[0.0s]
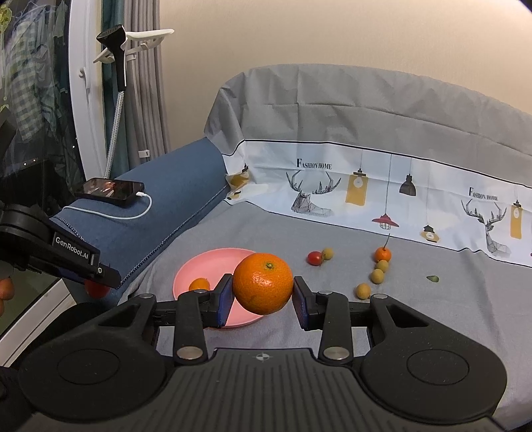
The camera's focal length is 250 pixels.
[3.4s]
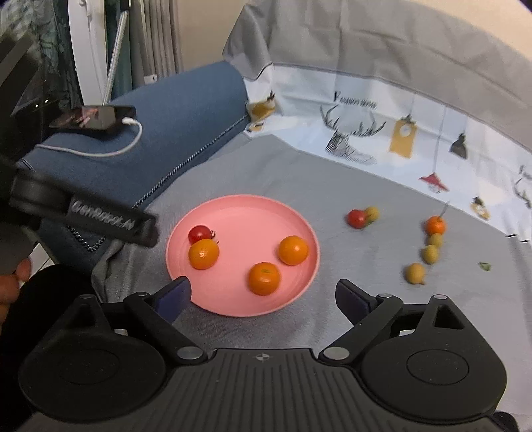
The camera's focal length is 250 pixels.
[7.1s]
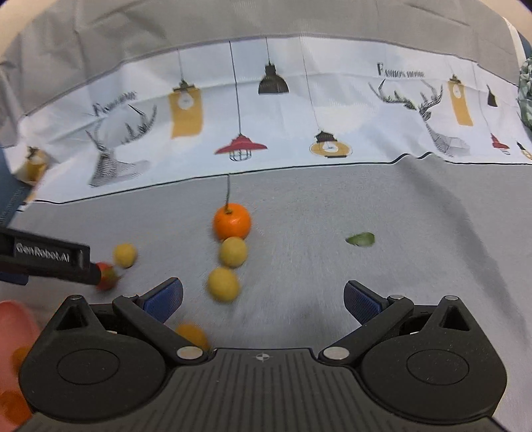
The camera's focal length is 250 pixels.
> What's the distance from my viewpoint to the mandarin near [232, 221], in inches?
9.2 inches or so.
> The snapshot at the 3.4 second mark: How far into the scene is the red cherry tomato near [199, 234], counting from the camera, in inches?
It's about 12.7 inches away.
